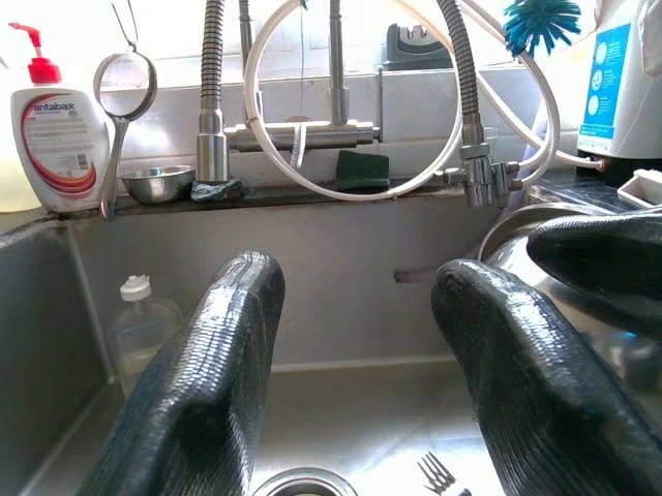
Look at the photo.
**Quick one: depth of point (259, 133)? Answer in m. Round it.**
0.45 meters

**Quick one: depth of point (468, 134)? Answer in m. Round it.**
0.34 meters

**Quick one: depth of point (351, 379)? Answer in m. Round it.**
0.52 meters

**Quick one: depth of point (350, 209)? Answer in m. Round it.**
0.47 meters

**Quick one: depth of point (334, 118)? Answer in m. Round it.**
0.46 meters

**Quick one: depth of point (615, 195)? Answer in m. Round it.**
0.37 meters

